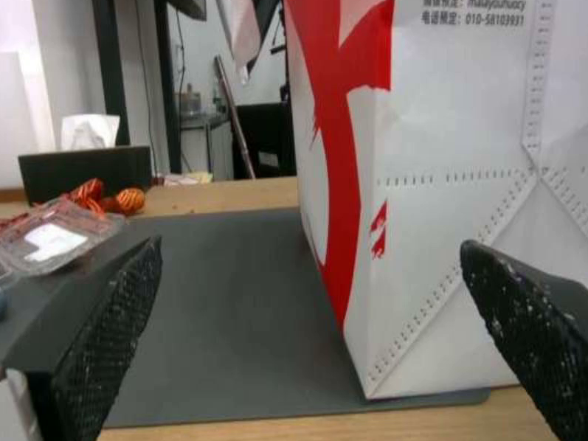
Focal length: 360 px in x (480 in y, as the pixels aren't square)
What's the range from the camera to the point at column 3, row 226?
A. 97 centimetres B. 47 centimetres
B
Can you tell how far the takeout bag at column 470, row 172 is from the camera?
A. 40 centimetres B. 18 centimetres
B
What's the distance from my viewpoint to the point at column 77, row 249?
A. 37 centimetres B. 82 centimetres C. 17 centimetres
A
